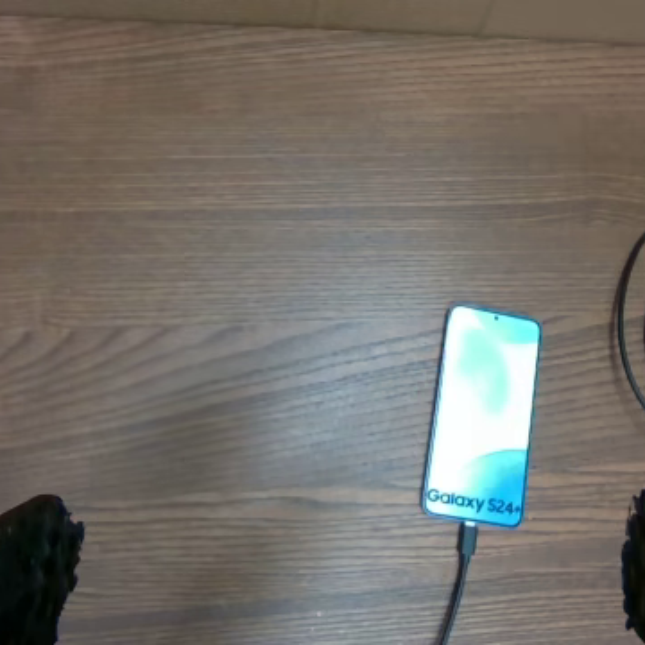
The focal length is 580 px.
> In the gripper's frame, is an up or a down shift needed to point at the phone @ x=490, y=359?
Down.
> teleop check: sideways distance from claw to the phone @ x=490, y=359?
Right 10.1 centimetres.
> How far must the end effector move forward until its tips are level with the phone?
31.7 centimetres.
